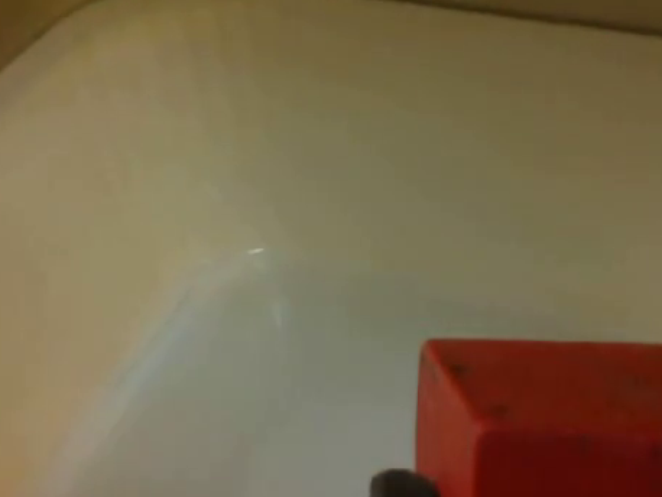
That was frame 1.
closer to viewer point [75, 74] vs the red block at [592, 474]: the red block at [592, 474]
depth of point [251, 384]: 334 millimeters
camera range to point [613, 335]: 352 millimeters
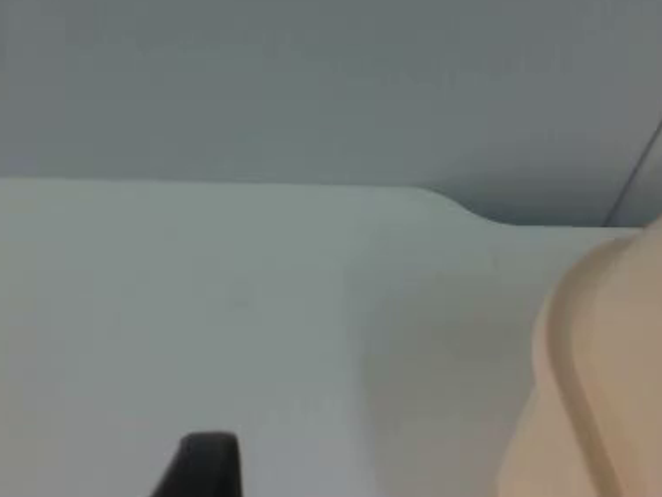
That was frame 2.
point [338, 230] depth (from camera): 648 millimeters
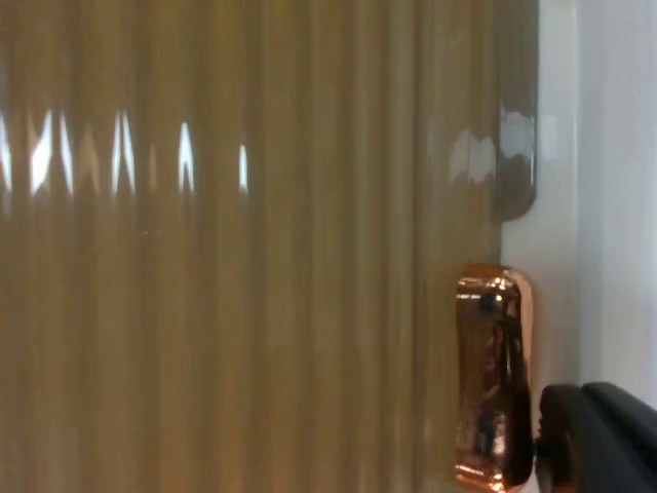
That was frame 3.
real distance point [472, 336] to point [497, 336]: 5 millimeters
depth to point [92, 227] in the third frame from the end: 327 millimeters
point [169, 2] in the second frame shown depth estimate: 544 millimeters
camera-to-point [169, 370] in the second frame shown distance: 564 millimeters
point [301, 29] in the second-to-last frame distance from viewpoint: 568 millimeters
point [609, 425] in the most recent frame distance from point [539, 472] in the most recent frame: 25 millimeters
